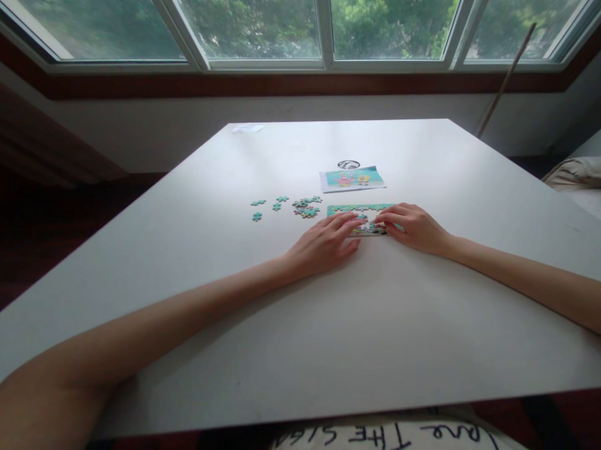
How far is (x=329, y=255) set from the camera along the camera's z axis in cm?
26.7

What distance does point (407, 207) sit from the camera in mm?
269

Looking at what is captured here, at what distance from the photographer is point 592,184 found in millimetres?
644

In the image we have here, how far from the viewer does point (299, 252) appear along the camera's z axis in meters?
0.27

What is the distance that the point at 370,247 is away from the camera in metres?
0.28

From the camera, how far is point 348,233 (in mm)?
274

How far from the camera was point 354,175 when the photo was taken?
0.45 m

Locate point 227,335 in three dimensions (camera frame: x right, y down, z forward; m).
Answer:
(-0.078, 0.168, 0.258)

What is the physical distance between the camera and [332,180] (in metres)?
0.45

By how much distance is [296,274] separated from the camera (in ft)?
0.86
